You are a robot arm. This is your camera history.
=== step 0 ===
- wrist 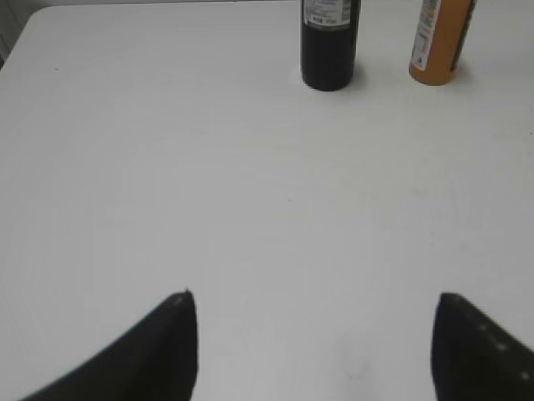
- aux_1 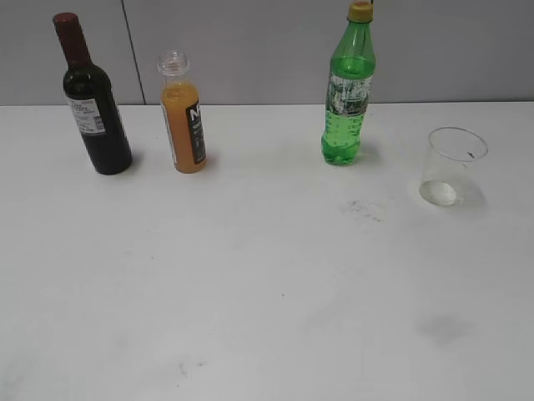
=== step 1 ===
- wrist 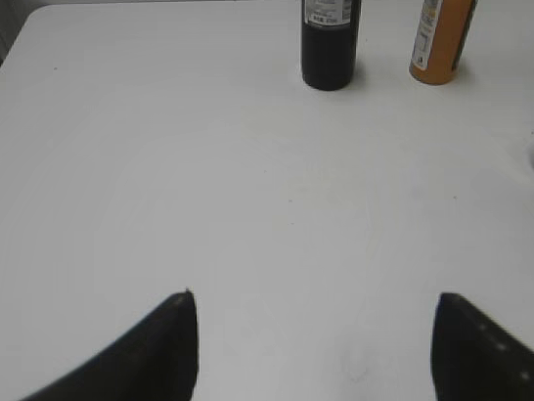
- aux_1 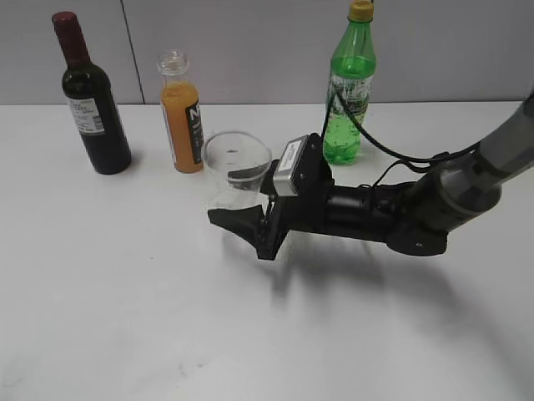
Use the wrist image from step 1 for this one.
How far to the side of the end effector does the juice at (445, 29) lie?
I'd say 13.3 cm to the right.

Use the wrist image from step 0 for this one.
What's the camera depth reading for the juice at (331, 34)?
About 47.0 cm.

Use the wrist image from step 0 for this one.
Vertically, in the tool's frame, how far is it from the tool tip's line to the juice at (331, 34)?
About 6.1 cm up.

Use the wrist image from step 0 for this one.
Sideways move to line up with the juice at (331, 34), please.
Maybe 2.0 cm to the right.

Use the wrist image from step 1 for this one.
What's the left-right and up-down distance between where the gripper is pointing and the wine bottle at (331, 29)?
Just 2.0 cm to the right and 6.5 cm up.

